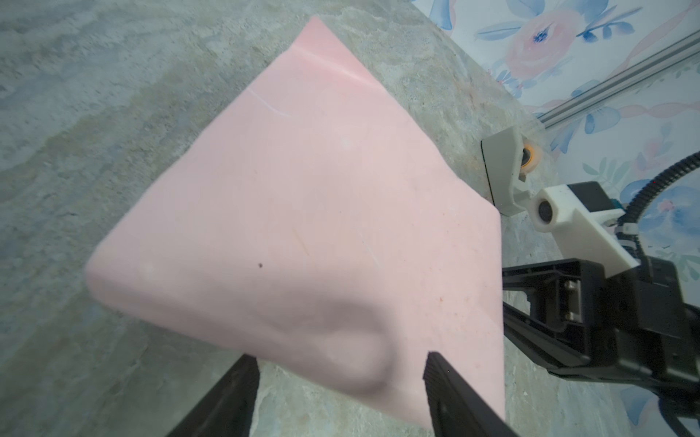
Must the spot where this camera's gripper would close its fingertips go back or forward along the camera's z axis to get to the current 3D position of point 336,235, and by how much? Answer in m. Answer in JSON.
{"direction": "forward", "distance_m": 0.030}

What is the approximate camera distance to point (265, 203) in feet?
0.37

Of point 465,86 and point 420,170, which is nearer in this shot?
point 420,170

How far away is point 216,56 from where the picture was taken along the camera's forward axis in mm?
181

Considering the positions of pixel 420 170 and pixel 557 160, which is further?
pixel 557 160

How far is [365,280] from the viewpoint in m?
0.12

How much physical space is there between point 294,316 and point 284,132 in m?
0.09

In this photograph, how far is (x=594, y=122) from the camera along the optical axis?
609 millimetres

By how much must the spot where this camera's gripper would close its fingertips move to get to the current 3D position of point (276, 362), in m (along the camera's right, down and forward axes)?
(-0.028, 0.004, 0.010)

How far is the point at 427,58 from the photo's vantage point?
0.37 meters

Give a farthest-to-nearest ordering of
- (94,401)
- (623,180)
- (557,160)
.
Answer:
(557,160), (623,180), (94,401)

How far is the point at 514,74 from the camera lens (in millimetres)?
558

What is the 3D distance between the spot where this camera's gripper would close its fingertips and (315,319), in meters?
0.02

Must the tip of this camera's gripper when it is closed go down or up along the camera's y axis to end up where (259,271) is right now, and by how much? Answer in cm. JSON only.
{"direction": "up", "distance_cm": 3.3}

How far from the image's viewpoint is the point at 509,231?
0.38 meters

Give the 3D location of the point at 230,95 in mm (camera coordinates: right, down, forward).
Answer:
(-84, -88, 179)

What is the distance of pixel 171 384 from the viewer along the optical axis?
0.12m

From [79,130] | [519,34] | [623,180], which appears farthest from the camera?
[623,180]

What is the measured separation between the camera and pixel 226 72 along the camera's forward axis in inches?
7.18

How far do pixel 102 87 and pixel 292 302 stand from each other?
158 mm

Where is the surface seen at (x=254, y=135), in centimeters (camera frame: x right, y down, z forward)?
(-4.7, -4.3, 12.8)

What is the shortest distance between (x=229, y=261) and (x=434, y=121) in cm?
32.5

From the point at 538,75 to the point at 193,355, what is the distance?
786 millimetres

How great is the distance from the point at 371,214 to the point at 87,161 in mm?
151

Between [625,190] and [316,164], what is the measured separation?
766 millimetres

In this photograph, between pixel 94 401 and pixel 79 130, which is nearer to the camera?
pixel 94 401

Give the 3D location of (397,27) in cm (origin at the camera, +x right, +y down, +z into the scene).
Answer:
(7.4, -25.7, 34.3)
